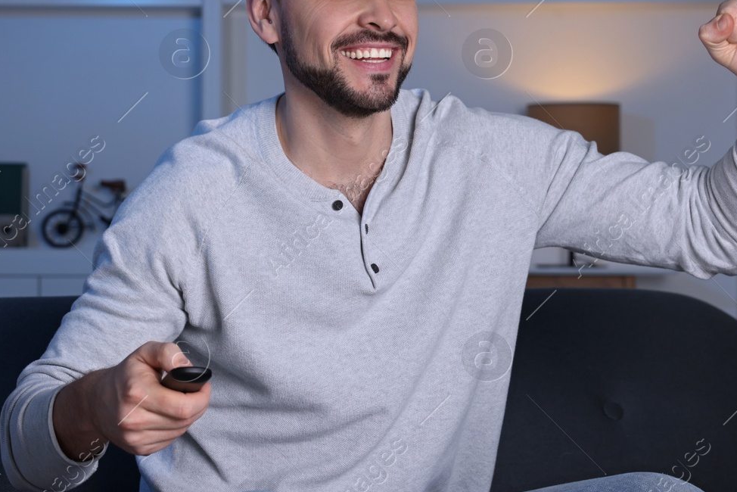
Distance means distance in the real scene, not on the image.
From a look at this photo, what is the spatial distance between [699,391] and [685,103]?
1.74 m

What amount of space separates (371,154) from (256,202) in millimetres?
192

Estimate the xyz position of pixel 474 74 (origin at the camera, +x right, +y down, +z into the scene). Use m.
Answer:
(0.33, -0.53, 3.21)

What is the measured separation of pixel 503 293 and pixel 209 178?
1.38 ft

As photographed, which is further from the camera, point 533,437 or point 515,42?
point 515,42

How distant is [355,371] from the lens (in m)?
1.30

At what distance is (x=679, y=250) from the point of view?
136cm

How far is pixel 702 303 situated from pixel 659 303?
0.07 metres

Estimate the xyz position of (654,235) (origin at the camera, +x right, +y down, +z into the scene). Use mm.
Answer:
(368, -14, 1365)

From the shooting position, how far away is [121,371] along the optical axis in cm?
97

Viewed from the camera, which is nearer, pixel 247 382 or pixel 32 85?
pixel 247 382

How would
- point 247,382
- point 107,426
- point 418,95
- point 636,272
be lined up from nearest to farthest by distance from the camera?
point 107,426 → point 247,382 → point 418,95 → point 636,272

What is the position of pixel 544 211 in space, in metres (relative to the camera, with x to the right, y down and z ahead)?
(0.24, -0.05, 1.45)

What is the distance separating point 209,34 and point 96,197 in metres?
0.61

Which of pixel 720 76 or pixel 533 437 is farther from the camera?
pixel 720 76

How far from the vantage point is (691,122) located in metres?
3.23

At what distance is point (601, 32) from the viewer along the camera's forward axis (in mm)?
3212

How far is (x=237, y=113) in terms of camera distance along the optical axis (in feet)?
4.87

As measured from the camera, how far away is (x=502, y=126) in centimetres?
148

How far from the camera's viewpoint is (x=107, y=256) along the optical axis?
127 cm

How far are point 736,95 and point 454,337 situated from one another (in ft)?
7.11

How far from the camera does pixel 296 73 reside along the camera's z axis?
1478mm

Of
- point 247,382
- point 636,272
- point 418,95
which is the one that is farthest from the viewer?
point 636,272
